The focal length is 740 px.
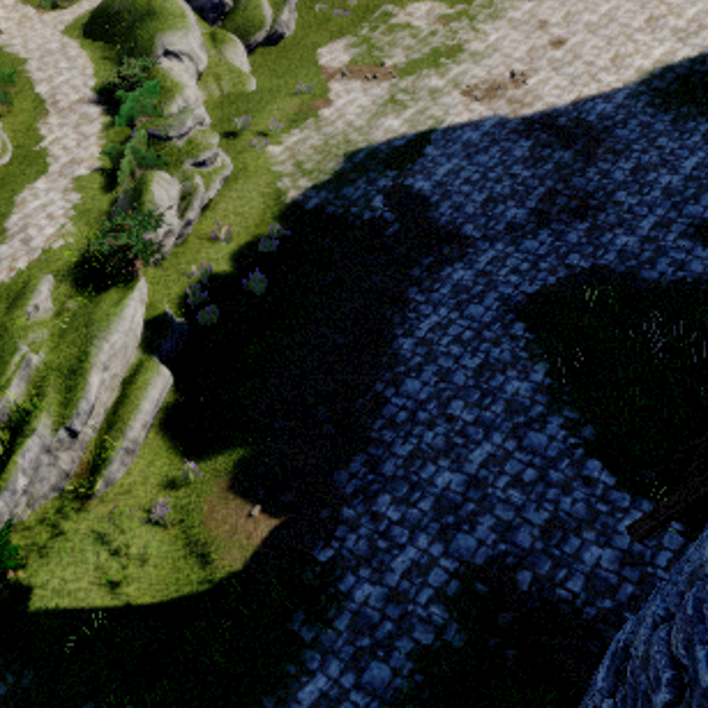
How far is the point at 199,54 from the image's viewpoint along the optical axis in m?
25.6

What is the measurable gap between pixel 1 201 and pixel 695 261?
1847cm

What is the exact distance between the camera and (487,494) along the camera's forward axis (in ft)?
48.3

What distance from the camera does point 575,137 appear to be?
22.7 meters

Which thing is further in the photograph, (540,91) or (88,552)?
(540,91)

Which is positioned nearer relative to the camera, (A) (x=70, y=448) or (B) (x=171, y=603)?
(B) (x=171, y=603)

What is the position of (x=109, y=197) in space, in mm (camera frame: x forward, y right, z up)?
(20658, -7283, 4636)

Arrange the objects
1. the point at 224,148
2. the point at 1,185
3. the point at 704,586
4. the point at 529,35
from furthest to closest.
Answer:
the point at 529,35
the point at 224,148
the point at 1,185
the point at 704,586

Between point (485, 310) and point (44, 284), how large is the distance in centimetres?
1065

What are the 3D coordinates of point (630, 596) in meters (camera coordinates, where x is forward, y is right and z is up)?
(13.22, 4.26, -3.87)

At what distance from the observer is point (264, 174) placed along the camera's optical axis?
23017 millimetres

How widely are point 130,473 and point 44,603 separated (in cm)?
327

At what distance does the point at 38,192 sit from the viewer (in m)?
20.6

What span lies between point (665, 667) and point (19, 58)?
29.8 m

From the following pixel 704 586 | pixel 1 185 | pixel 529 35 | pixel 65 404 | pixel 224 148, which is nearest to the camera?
pixel 704 586

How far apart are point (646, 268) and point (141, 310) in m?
11.9

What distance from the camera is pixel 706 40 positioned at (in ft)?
83.4

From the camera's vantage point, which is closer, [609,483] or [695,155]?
[609,483]

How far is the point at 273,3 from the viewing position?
30564 mm

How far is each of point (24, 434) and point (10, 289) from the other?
5.57 meters

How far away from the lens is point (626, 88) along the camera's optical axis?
24.1 metres

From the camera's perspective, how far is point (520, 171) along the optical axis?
21.7 m

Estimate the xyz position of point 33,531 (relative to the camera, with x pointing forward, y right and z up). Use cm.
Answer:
(1359, -626, -346)
